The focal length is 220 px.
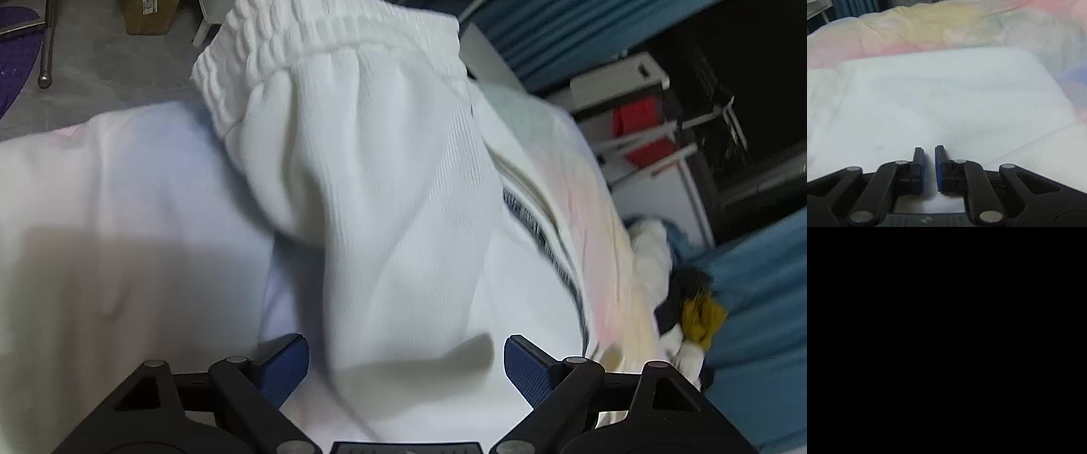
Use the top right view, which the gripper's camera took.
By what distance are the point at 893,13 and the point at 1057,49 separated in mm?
460

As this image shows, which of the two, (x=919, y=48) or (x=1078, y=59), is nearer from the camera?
(x=1078, y=59)

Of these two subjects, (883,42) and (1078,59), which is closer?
(1078,59)

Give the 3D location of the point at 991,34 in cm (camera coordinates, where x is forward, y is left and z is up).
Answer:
(41.1, -9.0, 15.3)

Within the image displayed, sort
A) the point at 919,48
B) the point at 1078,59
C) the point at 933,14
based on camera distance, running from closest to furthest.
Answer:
the point at 1078,59, the point at 919,48, the point at 933,14

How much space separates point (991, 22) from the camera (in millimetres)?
448

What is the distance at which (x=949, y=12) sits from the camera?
0.538 metres

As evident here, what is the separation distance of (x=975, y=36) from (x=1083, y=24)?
0.740 feet

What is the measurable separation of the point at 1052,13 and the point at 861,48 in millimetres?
425

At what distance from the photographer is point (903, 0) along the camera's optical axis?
1.653 metres

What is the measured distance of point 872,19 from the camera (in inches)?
22.33

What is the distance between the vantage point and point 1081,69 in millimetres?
269

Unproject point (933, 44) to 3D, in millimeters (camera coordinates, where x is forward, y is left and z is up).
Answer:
(422, 25, 135)

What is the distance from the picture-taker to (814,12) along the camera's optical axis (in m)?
1.466

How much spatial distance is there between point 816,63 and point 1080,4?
2.029 ft

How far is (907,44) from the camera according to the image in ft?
1.451

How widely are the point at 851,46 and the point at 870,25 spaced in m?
0.108

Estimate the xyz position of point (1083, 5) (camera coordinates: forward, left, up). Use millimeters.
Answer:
(394, -319, 241)

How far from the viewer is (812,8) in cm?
143.8

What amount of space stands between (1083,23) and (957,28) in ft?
0.886

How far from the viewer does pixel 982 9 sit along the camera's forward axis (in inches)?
20.36

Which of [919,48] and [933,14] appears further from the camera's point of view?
[933,14]

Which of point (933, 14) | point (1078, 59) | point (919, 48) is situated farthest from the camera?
point (933, 14)
